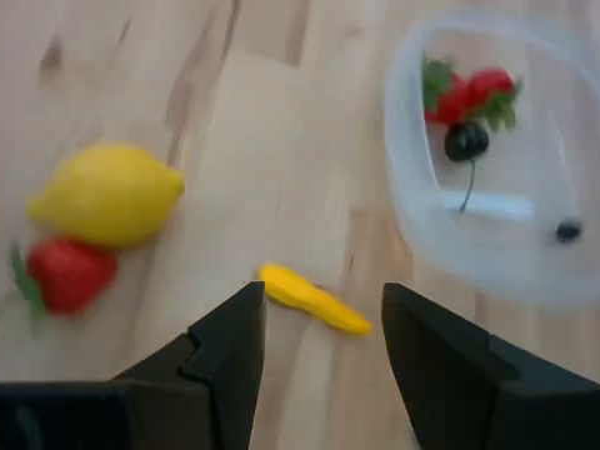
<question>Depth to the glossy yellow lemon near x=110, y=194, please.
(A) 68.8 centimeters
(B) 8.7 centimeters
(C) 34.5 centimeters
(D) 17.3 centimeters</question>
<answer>(D) 17.3 centimeters</answer>
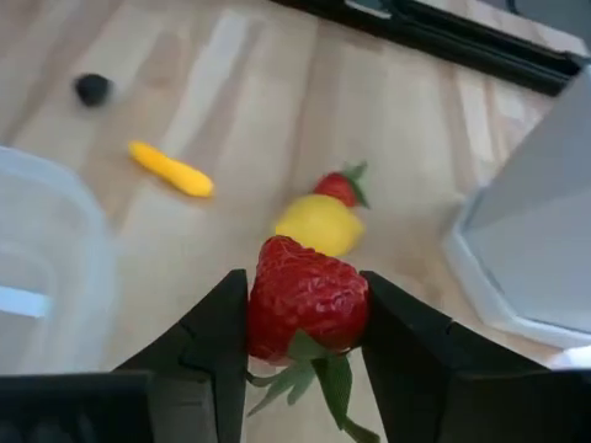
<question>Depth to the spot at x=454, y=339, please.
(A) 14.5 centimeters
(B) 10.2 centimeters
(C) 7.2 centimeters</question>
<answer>(C) 7.2 centimeters</answer>
